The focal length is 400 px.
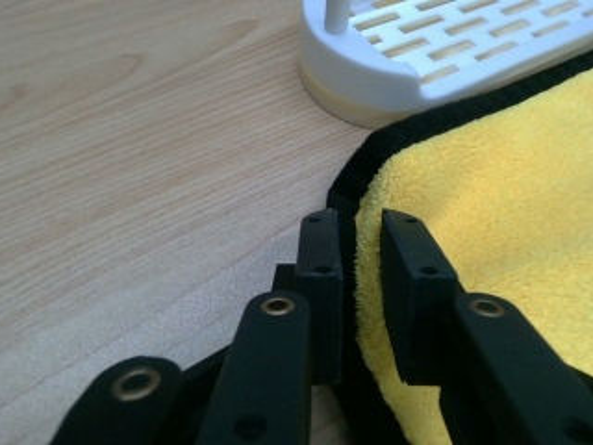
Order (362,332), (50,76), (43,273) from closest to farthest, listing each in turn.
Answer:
(362,332) → (43,273) → (50,76)

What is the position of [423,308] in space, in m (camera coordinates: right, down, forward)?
(0.023, 0.016, 0.072)

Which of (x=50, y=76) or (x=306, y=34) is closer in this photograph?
(x=306, y=34)

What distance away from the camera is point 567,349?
0.087 metres

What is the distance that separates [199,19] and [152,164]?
81 mm

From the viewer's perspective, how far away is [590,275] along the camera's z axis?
9.6cm

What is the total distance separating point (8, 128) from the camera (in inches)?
5.56

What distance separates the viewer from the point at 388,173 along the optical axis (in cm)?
11.1

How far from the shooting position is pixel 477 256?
99mm

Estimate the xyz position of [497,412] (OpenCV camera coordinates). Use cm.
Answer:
(2.6, 2.5, 5.0)

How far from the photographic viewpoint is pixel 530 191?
0.114 metres

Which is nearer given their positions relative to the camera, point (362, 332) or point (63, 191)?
point (362, 332)

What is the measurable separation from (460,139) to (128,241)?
0.104 m

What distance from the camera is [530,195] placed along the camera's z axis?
4.46 inches

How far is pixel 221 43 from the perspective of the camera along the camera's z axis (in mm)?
167

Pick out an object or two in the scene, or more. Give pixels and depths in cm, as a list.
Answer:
- yellow cloth (573, 214): 11.0 cm

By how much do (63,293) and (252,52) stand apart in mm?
113

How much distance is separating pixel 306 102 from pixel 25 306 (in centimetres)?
10.9
